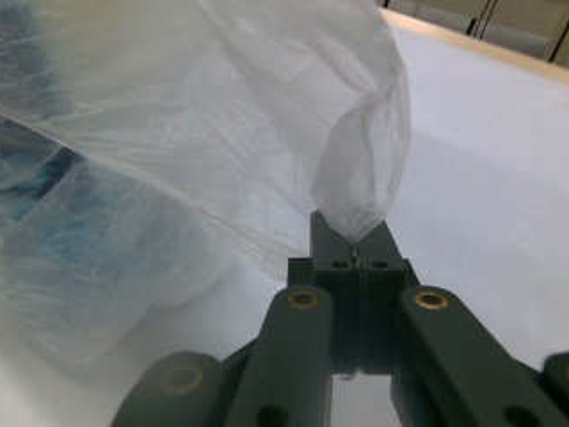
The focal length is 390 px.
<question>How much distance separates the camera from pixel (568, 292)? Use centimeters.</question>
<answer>20.8 centimeters.</answer>
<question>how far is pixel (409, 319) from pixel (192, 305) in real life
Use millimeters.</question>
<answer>175 millimeters.</answer>
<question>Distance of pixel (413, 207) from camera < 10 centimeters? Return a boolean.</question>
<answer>False</answer>
